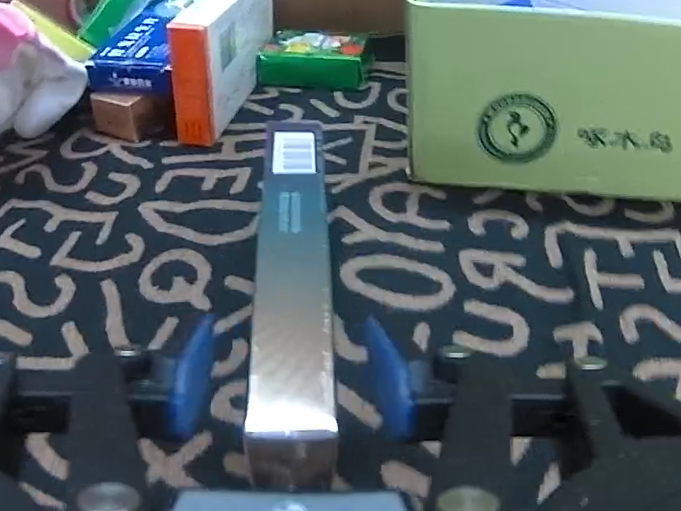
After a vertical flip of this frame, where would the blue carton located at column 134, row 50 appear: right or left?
Left
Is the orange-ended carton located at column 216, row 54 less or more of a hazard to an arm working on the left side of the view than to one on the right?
More
